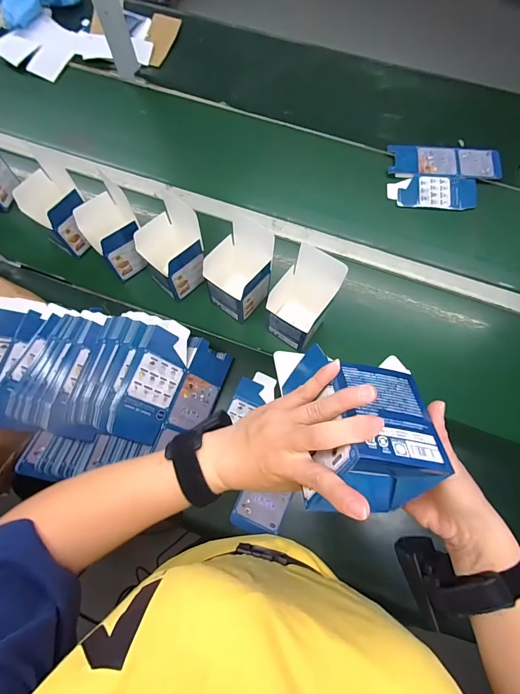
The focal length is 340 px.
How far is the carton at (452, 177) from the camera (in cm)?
75.2
